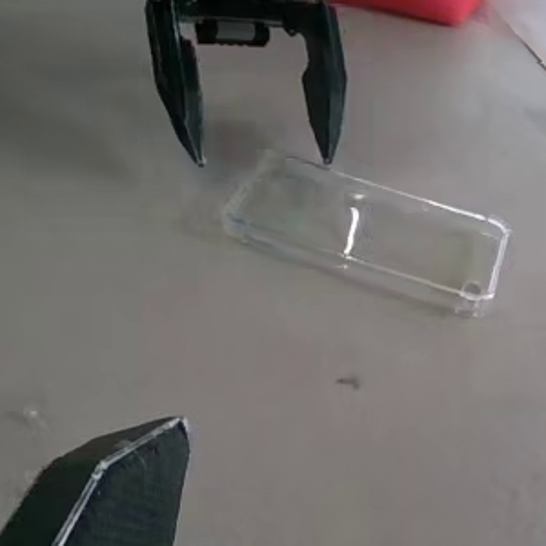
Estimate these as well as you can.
sensor-to-case distance (inches) ... 13
est. length of the case (inches) ... 5
